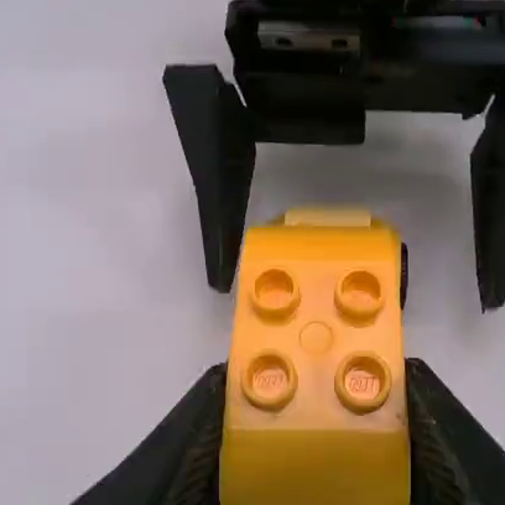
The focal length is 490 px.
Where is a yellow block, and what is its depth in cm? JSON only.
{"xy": [317, 449], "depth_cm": 7.9}
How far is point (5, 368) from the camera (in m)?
0.19
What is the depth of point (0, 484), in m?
0.17
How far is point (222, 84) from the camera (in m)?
0.17
